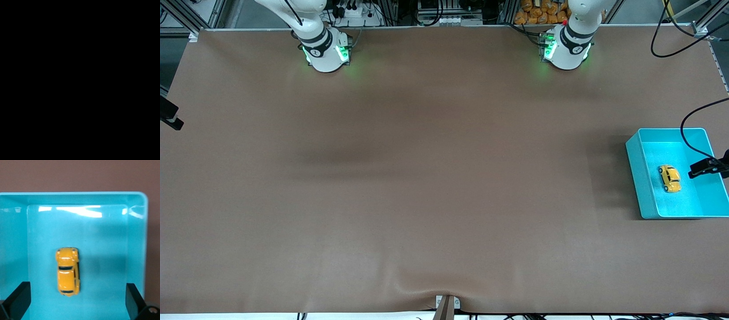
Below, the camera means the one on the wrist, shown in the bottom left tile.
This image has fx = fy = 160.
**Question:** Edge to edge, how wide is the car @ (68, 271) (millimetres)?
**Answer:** 44 mm

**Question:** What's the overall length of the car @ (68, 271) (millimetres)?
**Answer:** 102 mm

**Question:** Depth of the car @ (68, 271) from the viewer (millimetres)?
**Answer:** 328 mm

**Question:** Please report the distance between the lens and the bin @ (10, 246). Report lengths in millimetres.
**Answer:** 312 mm

